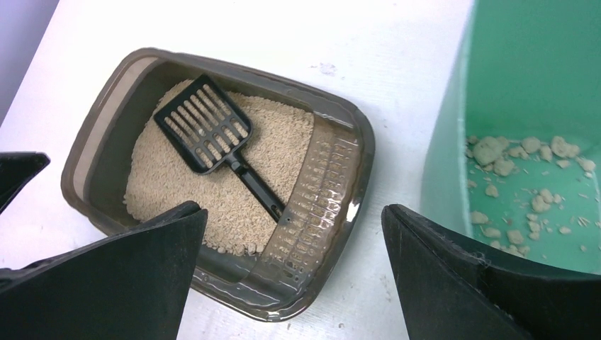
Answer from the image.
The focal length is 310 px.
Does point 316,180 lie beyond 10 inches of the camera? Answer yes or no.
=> Yes.
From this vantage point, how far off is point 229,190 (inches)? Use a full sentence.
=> The z-distance from the camera to point 229,190 is 16.3 inches.
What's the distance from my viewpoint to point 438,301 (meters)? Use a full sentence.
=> Relative to the camera, point 438,301 sits at a depth of 0.091 meters.
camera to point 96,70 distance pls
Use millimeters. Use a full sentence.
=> Measured from the camera, point 96,70 is 547 millimeters away.
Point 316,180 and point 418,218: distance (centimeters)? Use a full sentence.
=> In the real scene, point 316,180 and point 418,218 are separated by 21.8 centimeters, point to point.
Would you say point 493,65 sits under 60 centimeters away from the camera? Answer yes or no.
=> Yes.
